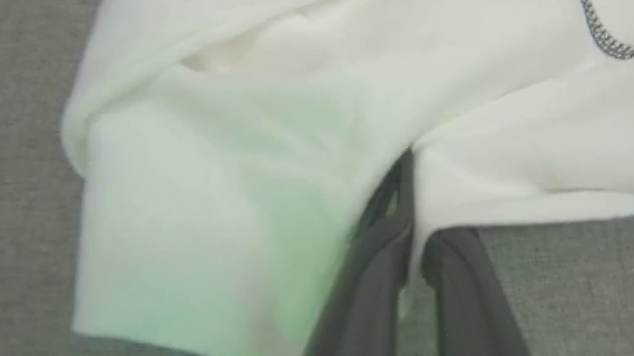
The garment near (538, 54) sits 11 cm from the camera.
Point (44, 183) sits 13 cm from the camera.
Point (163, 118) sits 12 cm from the camera.
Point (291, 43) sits 12 cm from the camera.
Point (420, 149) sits 11 cm from the camera.
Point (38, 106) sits 14 cm from the camera.
